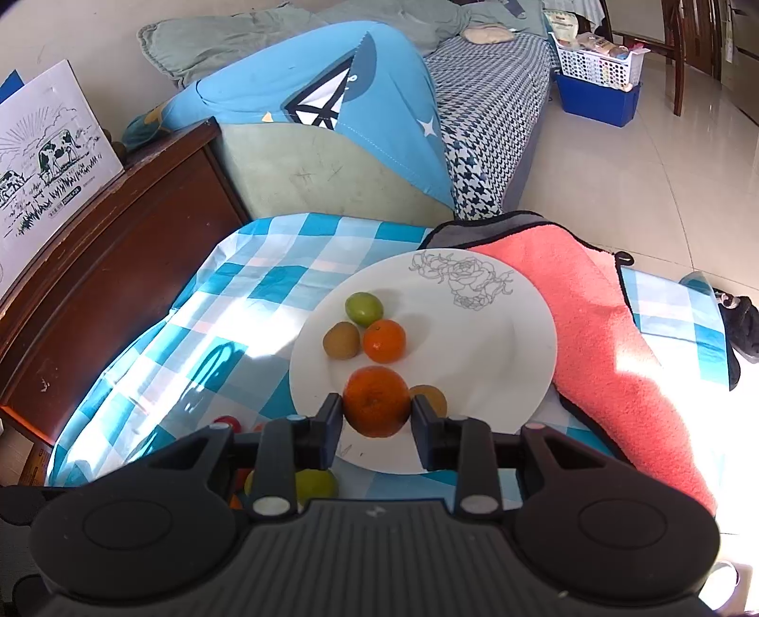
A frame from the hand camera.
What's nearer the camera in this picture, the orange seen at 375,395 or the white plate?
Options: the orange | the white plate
the orange
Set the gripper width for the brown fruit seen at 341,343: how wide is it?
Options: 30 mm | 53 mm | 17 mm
30 mm
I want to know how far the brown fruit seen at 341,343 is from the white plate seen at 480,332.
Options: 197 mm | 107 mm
107 mm
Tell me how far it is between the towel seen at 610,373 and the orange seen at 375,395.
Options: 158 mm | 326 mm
158 mm
